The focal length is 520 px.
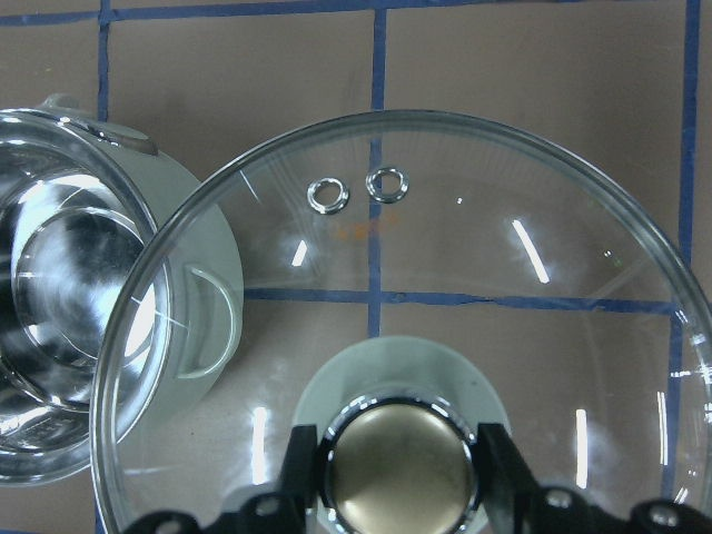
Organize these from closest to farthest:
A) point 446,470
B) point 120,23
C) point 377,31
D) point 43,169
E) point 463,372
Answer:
point 446,470 → point 463,372 → point 43,169 → point 377,31 → point 120,23

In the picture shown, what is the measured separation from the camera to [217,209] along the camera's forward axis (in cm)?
21.1

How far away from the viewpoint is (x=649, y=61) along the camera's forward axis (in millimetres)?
387

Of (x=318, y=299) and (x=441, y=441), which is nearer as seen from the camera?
(x=441, y=441)

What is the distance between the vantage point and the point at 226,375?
0.443m

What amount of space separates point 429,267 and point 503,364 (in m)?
0.096

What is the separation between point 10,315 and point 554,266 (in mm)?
430

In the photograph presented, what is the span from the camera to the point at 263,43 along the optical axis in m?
0.429

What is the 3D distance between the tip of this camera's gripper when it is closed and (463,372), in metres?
0.033

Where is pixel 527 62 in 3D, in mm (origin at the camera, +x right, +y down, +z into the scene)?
(131, -158, 400)

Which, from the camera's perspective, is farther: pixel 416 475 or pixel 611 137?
pixel 611 137

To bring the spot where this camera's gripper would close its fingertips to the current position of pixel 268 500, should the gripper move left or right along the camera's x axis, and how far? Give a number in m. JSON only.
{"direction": "left", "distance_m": 0.031}

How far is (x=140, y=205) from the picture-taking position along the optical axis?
0.312 meters

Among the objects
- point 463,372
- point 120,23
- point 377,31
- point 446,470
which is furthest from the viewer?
point 120,23

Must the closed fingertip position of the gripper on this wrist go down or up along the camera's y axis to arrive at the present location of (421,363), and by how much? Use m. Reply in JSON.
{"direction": "up", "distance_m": 0.028}

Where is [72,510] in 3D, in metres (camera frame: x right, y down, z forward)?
(-0.261, 0.222, 0.471)

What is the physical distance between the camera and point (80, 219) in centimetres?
40.6

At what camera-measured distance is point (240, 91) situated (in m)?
0.433

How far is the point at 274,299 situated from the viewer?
433mm

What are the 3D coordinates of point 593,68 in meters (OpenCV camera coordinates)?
(0.179, -0.151, 0.393)

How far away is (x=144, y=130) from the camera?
44.7 centimetres

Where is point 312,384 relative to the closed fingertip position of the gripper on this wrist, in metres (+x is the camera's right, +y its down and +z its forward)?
(-0.027, -0.020, 0.008)

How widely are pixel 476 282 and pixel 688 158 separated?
0.595ft

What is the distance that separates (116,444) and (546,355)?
0.315 metres

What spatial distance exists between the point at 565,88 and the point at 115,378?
14.46 inches

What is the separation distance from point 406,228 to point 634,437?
23.6 cm

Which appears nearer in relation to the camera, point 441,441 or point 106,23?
point 441,441
